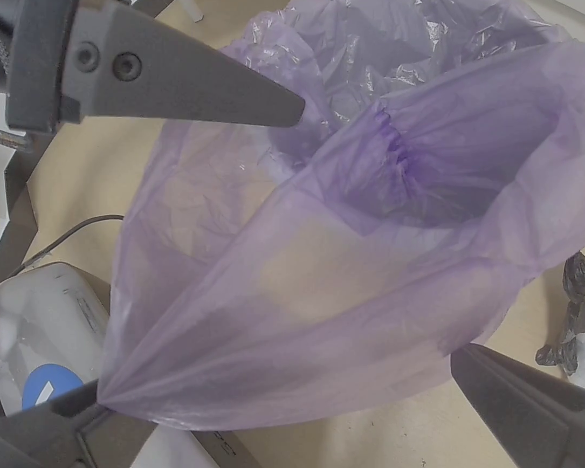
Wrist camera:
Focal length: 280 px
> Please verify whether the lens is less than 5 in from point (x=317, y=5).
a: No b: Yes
a
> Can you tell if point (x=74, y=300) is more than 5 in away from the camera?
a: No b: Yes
b
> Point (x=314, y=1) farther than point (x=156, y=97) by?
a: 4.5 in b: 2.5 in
a
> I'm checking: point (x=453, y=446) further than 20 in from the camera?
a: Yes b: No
b
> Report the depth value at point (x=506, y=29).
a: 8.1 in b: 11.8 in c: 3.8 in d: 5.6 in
d
